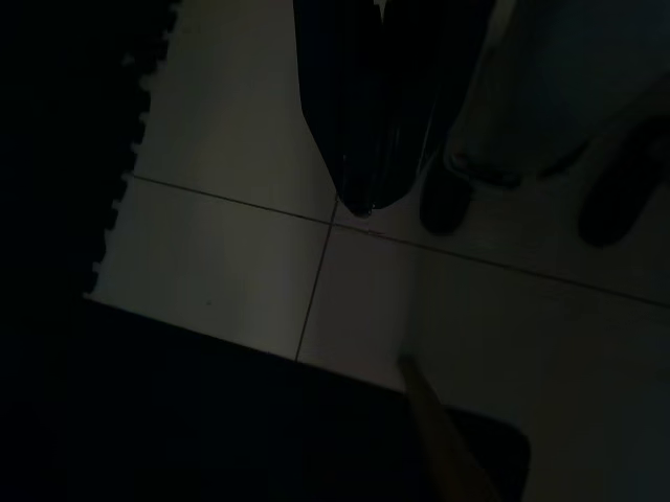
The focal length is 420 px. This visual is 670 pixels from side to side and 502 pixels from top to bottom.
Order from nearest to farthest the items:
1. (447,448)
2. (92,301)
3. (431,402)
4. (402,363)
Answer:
(447,448) < (431,402) < (402,363) < (92,301)

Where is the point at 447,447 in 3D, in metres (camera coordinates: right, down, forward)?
(0.110, 0.196, 0.420)

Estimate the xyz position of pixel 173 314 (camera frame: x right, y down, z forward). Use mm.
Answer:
(-322, 110, 781)

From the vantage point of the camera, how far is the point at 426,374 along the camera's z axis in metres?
0.690

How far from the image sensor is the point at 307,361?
0.730 m

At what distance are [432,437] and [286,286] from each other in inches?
15.08

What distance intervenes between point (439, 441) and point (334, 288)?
34.2 centimetres

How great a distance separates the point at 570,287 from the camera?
0.652m

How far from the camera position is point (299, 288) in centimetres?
73.6

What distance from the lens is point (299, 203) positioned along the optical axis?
74.0cm

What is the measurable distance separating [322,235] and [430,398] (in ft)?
1.091

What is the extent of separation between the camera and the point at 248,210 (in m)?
0.759

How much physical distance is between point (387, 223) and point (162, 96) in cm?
51.6

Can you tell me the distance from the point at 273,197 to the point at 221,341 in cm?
28.6

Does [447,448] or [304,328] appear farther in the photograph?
[304,328]

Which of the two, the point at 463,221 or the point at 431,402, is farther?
the point at 463,221

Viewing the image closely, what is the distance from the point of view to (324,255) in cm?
72.8

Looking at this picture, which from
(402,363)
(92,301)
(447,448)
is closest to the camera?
(447,448)

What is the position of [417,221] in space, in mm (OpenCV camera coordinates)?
(130, -61, 699)

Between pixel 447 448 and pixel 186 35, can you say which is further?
pixel 186 35

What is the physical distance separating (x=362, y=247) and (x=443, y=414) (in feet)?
1.035

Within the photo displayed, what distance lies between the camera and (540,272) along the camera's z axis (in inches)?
25.97

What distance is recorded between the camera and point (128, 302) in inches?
31.40
